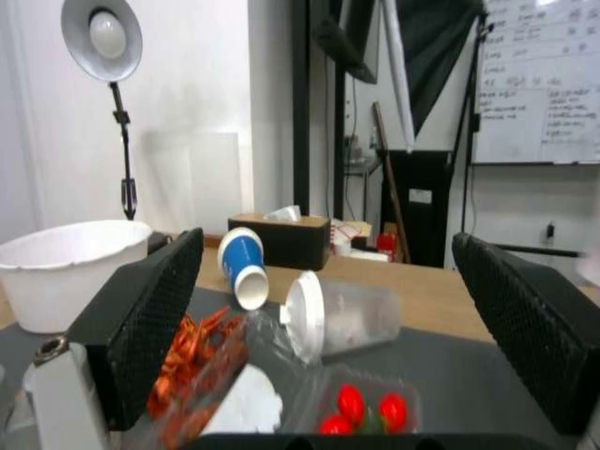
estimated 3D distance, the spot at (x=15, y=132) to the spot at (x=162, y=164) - 62 centimeters
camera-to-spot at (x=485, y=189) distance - 242 centimeters
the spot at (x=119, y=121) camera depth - 76 centimeters
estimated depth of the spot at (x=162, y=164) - 90 centimeters
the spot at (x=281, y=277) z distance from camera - 65 centimeters
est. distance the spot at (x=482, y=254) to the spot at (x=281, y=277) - 56 centimeters
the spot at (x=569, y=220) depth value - 225 centimeters
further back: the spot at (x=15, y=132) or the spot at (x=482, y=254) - The spot at (x=15, y=132)
